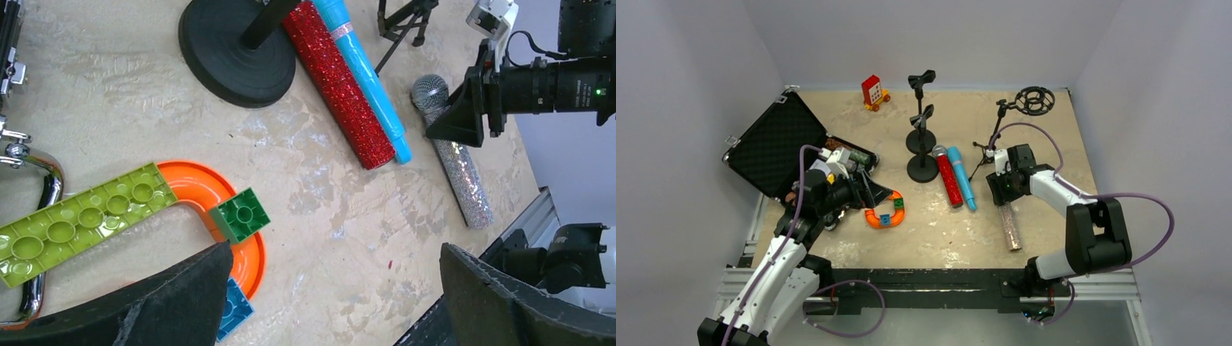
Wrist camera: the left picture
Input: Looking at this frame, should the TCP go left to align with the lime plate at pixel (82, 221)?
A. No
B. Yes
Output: B. Yes
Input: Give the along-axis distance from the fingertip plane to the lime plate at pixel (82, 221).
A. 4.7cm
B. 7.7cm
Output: A. 4.7cm
